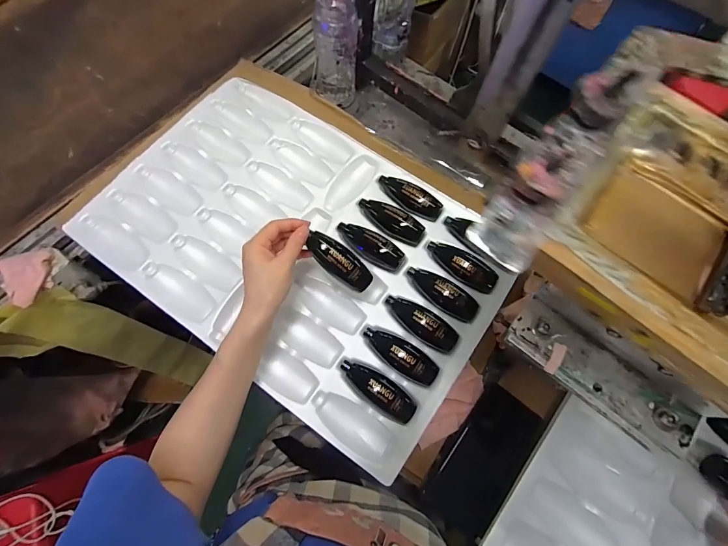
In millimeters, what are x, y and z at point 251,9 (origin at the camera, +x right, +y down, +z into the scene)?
(-238, -558, 768)

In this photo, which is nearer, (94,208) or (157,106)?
(94,208)

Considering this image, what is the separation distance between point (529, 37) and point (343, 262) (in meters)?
0.31

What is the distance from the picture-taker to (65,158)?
0.62 metres

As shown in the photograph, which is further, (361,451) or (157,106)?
(157,106)

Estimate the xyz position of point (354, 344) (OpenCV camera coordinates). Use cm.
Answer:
(-1.2, 9.2, 46.5)

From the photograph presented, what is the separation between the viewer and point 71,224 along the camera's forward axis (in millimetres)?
499

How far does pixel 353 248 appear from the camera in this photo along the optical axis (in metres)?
0.52

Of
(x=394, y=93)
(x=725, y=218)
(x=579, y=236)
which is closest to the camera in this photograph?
(x=579, y=236)

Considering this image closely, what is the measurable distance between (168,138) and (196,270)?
8.69 inches

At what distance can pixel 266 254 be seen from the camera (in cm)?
39.4

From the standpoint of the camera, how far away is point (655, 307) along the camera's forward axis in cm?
18.9

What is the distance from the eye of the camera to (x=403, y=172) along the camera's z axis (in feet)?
1.81

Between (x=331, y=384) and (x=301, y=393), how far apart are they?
1.55 inches

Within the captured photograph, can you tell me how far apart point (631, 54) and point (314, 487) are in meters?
0.48

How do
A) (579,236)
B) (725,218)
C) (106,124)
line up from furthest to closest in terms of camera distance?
(106,124), (725,218), (579,236)

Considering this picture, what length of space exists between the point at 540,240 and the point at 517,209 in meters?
0.02

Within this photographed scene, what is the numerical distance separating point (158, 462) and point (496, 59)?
57.6 centimetres

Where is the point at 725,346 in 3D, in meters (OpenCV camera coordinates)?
(0.184, 0.038, 0.185)

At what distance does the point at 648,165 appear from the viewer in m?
0.25

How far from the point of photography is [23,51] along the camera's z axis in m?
0.70

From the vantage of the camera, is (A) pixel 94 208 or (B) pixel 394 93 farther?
(B) pixel 394 93

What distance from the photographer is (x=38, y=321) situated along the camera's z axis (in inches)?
22.68
